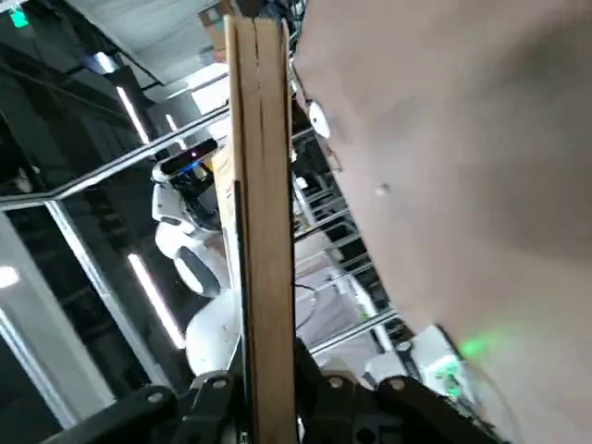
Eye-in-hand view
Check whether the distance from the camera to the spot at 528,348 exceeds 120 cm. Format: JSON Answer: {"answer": false}
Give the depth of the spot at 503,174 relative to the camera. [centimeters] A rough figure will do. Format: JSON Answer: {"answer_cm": 43}
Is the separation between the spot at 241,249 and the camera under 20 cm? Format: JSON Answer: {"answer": true}
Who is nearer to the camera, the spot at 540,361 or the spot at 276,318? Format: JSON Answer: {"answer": "spot at 276,318"}
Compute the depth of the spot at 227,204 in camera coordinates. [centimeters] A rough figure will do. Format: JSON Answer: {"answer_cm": 23}
